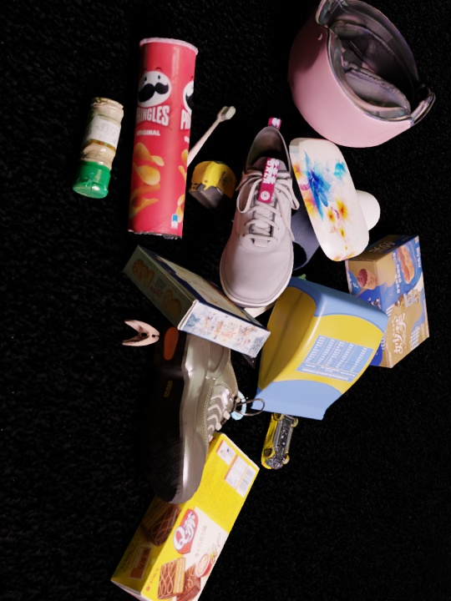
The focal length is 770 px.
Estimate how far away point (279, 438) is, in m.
1.185
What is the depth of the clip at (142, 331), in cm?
96.8
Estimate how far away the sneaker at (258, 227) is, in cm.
100.6
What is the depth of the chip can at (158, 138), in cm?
93.9
